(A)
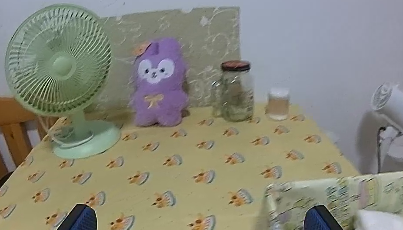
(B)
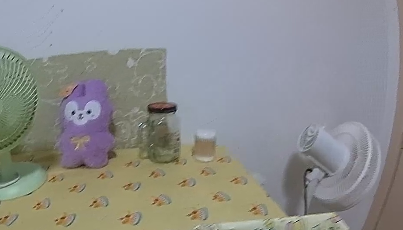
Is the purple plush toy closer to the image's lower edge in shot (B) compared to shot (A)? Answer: yes
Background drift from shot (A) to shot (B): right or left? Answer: left
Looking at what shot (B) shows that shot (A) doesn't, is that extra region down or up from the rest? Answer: up
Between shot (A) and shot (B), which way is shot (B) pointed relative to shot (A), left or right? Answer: right
